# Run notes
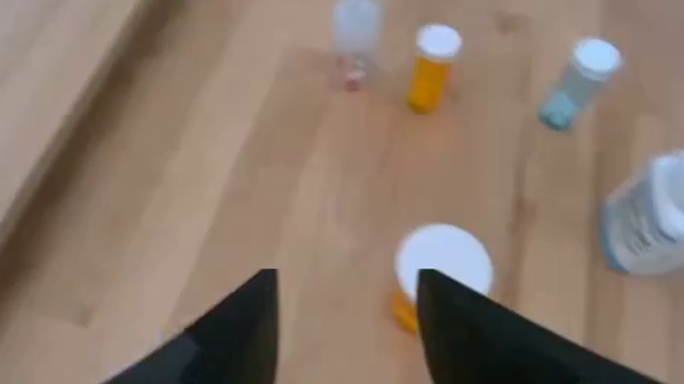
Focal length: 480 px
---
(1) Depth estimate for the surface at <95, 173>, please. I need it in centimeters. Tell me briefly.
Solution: 31.7 centimeters.
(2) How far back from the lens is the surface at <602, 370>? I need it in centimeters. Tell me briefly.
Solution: The surface at <602, 370> sits about 6.3 centimeters away.
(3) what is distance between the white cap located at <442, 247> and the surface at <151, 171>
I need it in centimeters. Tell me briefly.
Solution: About 20.3 centimeters.
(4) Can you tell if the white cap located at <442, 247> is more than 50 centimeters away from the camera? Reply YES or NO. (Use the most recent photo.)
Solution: NO.
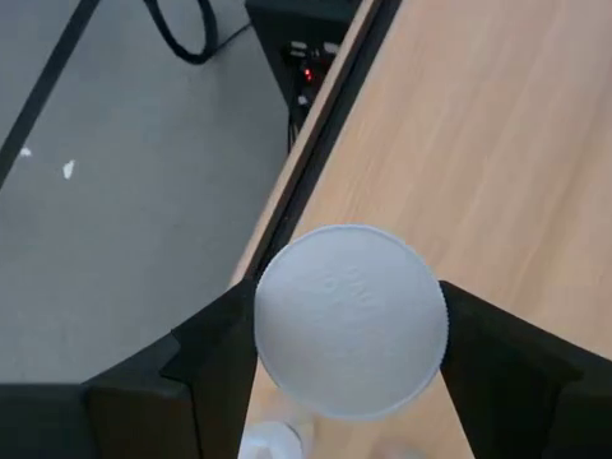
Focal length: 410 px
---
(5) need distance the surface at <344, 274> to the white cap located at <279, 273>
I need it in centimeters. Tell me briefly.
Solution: About 1.4 centimeters apart.
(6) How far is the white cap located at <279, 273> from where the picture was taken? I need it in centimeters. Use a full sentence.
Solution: The camera is 9.2 centimeters from the white cap located at <279, 273>.
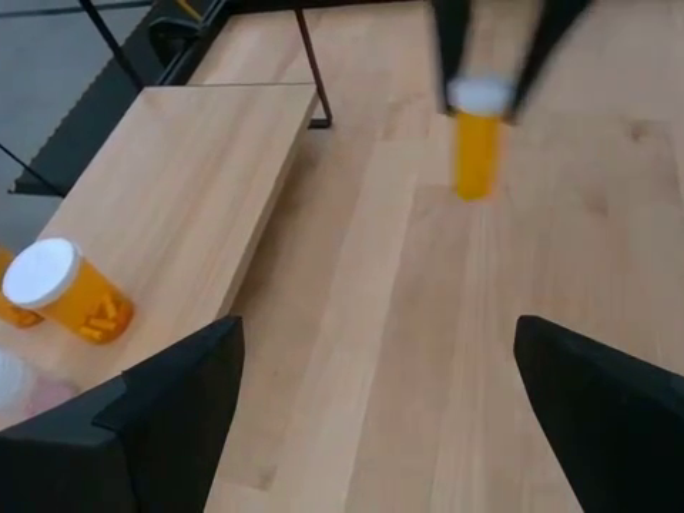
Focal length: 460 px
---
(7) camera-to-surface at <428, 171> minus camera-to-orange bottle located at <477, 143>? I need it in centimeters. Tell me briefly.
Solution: It's 16.7 centimeters deeper.
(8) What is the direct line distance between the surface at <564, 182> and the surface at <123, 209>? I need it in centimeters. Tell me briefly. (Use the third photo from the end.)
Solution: Best guess: 29.4 centimeters.
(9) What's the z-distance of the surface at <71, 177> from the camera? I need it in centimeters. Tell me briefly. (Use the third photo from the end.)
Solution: 31.4 centimeters, roughly.
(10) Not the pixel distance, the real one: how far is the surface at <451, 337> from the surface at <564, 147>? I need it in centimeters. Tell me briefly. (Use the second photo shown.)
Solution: I get 19.5 centimeters.
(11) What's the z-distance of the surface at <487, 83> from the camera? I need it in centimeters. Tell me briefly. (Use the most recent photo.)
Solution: 21.2 centimeters, roughly.
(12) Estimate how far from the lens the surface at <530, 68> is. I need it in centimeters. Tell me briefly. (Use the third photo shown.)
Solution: It's about 20.0 centimeters away.
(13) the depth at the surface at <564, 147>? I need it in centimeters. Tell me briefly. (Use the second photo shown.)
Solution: Estimated at 23.3 centimeters.
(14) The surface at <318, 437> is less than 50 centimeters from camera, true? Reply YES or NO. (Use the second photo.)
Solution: YES.
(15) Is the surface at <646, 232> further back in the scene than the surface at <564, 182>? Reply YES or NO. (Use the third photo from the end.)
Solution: NO.
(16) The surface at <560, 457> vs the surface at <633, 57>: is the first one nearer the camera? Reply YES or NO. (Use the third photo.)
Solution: YES.
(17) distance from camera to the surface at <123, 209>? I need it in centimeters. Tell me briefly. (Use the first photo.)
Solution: I'd say 30.5 centimeters.
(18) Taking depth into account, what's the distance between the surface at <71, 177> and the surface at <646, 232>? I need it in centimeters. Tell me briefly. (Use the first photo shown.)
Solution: My estimate is 35.5 centimeters.
